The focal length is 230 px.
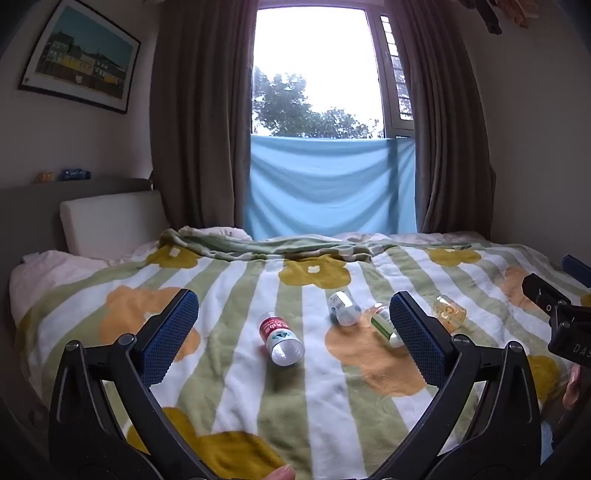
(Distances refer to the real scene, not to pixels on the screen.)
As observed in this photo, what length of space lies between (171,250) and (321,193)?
888mm

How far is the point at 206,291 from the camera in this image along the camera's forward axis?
60.0 centimetres

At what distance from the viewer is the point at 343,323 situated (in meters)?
0.488

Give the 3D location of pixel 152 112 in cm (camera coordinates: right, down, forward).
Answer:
(-85.5, -68.3, 103.2)

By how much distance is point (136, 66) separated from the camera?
84.3 cm

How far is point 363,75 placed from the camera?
4.084 feet

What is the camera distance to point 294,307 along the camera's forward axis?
1.902 feet

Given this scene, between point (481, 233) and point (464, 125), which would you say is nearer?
point (464, 125)

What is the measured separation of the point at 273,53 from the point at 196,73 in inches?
21.24

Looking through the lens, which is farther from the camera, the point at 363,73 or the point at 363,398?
the point at 363,73

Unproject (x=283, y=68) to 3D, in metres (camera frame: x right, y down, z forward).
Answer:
(-0.082, -1.034, 1.220)

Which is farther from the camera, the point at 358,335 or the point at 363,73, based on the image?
the point at 363,73

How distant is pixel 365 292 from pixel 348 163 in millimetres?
903

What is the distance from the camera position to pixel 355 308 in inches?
19.25

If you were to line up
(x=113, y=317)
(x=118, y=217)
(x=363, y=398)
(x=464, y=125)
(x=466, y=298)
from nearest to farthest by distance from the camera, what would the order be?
(x=363, y=398) → (x=113, y=317) → (x=466, y=298) → (x=118, y=217) → (x=464, y=125)

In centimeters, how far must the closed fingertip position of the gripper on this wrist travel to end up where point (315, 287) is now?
56.7

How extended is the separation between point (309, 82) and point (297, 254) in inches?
43.18

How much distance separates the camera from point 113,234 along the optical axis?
724 mm

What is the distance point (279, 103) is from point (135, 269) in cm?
120.8

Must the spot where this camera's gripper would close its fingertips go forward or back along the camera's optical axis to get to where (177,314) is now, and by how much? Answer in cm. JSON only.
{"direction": "back", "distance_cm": 4.1}

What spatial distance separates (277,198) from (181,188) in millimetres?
571

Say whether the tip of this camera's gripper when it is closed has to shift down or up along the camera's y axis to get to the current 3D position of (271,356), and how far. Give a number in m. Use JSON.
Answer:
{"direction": "down", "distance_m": 0.190}

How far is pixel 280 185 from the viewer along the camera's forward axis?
133.3 centimetres

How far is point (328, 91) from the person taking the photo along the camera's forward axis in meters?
1.265

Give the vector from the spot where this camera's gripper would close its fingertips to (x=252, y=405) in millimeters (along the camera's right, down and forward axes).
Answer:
(-67, 238, 135)

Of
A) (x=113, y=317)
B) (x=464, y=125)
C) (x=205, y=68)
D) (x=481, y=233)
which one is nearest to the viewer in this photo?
(x=113, y=317)

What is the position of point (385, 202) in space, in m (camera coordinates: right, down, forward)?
(0.567, -0.154, 1.360)
